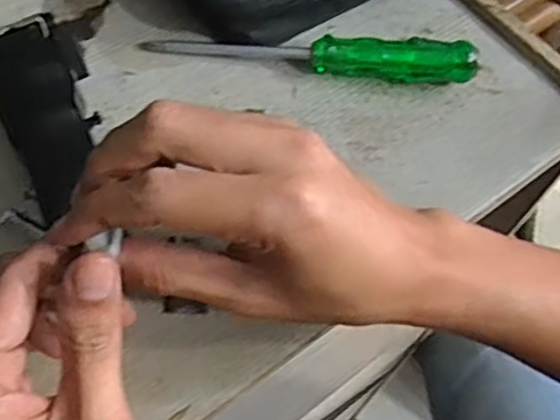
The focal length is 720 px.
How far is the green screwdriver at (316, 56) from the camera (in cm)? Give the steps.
Edges: (139, 47), (477, 56)
Actual span across the line of sight ≈ 19.9 cm
Apparent span = sqrt((477 - 139)^2 + (56 - 47)^2) = 338 px
Depth = focal length * actual span / apparent span = 720 * 19.9 / 338 = 42.4 cm
